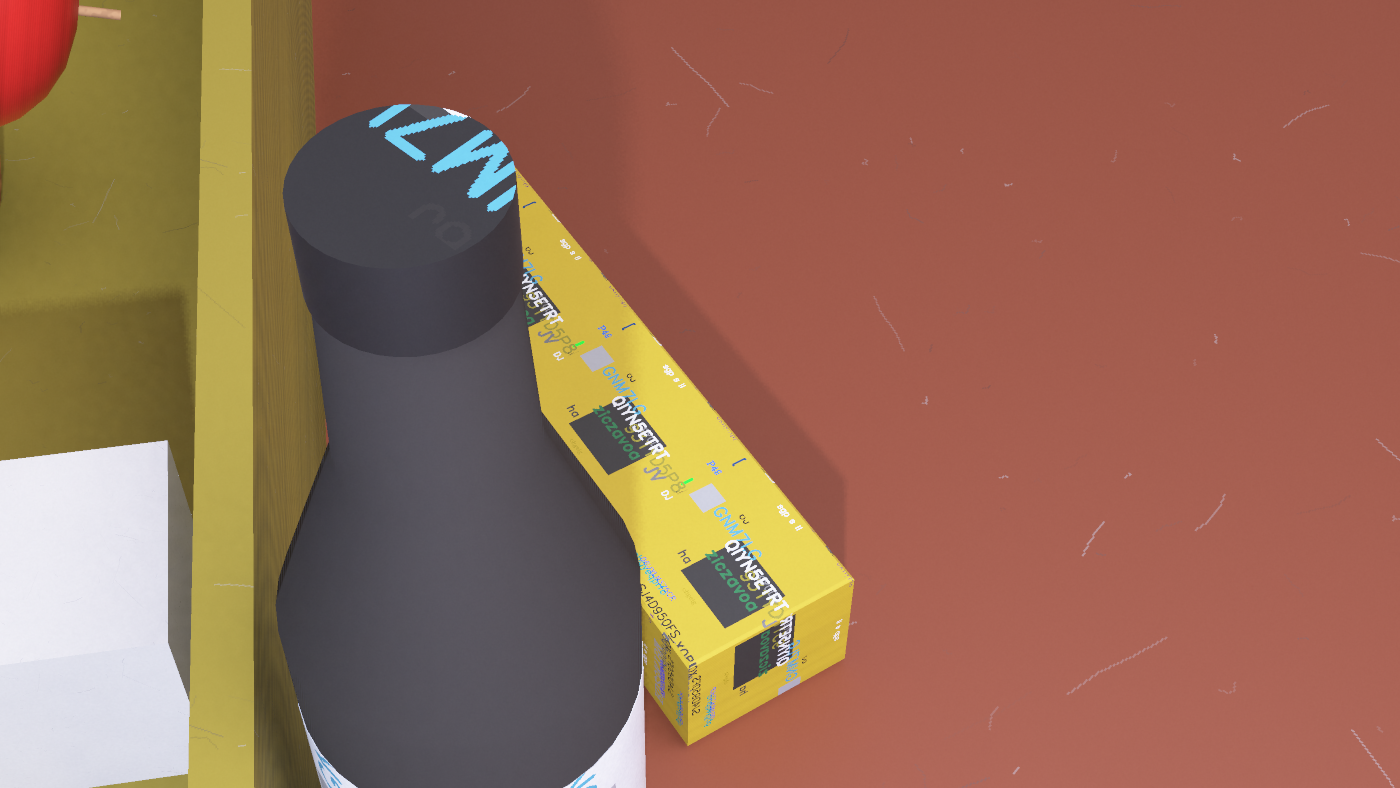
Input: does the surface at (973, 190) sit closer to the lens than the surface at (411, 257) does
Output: no
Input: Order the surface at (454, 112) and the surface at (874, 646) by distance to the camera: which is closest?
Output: the surface at (454, 112)
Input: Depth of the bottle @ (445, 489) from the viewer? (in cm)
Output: roughly 28.5 cm
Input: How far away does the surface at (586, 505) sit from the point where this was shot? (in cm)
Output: roughly 31.4 cm
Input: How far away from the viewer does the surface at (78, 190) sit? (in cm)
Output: roughly 57.8 cm
